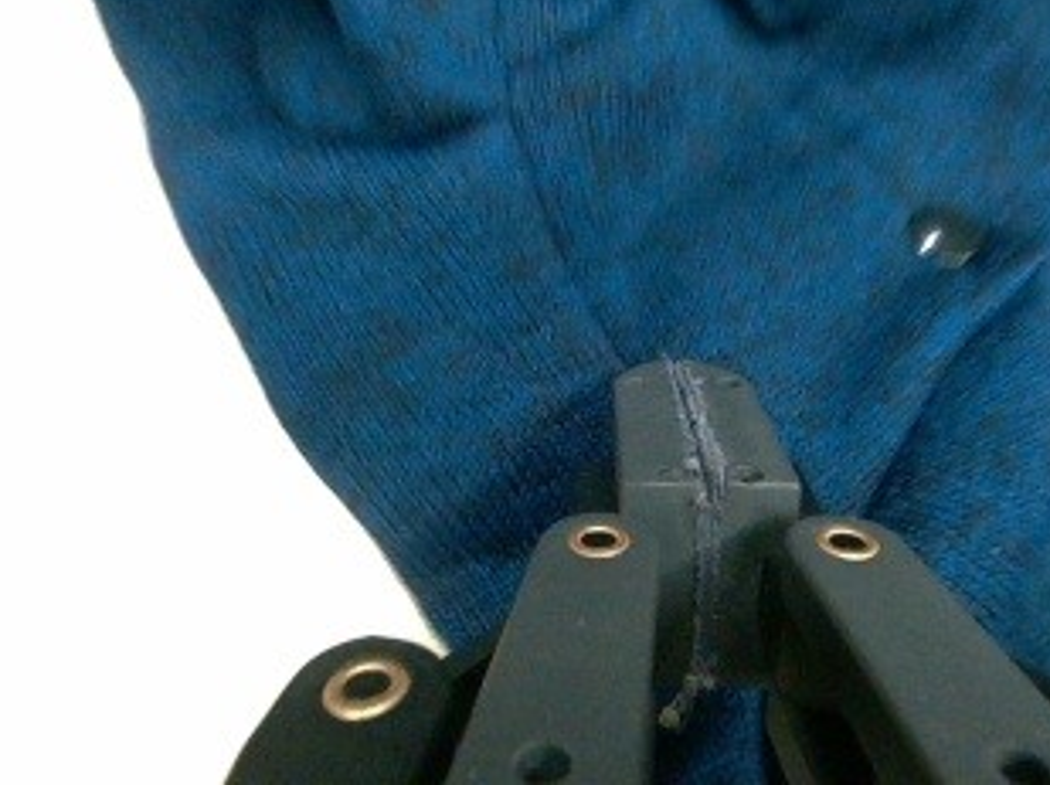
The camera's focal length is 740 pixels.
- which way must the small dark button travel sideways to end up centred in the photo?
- left
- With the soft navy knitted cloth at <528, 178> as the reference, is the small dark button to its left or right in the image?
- right
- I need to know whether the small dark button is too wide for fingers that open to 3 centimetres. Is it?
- nope
